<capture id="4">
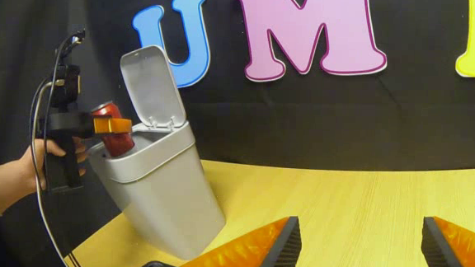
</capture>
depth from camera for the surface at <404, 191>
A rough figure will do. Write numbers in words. Twenty-one inches.
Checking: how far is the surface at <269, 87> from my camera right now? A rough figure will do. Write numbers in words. Twenty-seven inches.
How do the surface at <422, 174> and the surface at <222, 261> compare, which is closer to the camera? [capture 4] The surface at <222, 261>.
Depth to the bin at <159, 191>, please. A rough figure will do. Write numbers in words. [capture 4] Twenty inches.
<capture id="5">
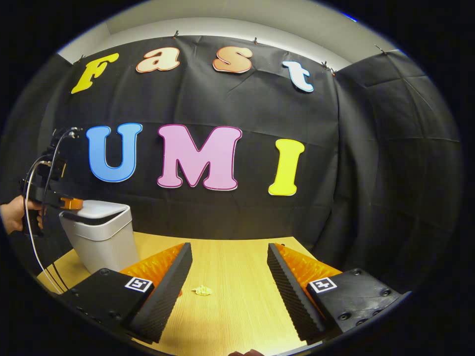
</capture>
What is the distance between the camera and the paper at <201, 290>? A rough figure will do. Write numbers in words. Sixteen inches.
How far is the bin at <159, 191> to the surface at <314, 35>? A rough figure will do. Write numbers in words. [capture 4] Twenty inches.
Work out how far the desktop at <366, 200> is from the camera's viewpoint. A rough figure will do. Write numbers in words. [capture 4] Twenty-two inches.
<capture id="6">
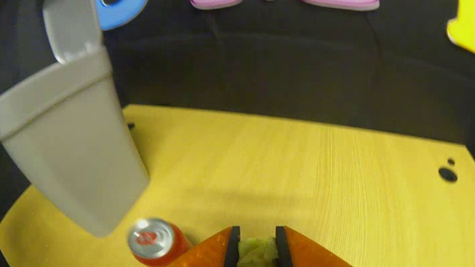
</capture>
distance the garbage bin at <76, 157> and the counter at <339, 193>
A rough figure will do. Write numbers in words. Sixteen inches.
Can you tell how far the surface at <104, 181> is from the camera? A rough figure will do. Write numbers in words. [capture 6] Eleven inches.
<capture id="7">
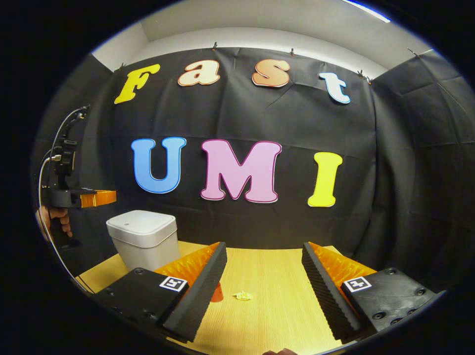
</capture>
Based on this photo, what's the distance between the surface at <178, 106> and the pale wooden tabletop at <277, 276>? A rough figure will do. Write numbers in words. Forty inches.
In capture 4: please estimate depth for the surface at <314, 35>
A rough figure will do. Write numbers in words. Twenty-two inches.
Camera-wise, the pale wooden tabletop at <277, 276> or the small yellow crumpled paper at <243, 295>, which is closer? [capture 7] The small yellow crumpled paper.
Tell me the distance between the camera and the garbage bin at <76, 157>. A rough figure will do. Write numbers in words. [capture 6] Nine inches.
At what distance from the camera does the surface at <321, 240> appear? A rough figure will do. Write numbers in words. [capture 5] Thirty-six inches.
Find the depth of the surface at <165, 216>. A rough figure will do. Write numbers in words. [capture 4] Twenty-one inches.
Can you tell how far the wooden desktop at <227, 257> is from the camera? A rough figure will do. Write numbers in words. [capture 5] Twenty-five inches.
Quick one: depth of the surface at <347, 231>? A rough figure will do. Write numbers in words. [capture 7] Twenty-nine inches.
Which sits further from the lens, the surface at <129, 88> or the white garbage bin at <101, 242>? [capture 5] The surface at <129, 88>.
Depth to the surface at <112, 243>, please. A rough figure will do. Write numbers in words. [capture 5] Twelve inches.
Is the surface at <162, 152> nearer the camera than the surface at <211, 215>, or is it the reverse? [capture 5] The surface at <162, 152>.
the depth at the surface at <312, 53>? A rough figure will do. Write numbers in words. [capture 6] Sixteen inches.
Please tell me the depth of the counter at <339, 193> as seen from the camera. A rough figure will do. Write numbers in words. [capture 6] Twelve inches.
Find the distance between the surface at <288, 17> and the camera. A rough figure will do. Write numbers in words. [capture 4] Twenty-two inches.
